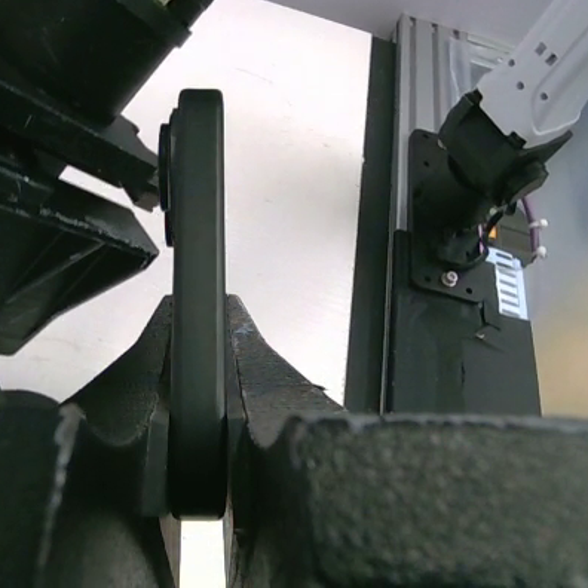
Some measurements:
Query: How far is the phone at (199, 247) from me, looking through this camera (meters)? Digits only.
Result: 0.090
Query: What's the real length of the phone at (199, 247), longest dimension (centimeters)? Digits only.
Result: 6.7
